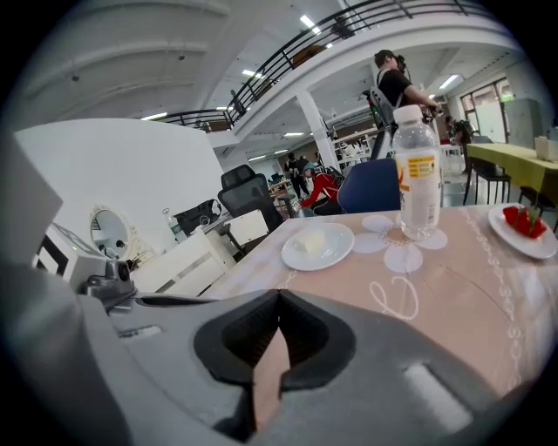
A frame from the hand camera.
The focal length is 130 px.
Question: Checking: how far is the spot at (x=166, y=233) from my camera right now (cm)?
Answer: 122.8cm.

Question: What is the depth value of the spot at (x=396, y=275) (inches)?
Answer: 5.2in.

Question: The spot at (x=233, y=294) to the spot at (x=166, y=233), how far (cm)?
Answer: 156.6cm.

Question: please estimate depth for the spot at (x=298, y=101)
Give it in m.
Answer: 2.276m.

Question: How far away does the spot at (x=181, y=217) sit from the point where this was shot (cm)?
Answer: 108.7cm.

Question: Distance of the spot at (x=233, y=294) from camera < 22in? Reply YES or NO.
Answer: YES.

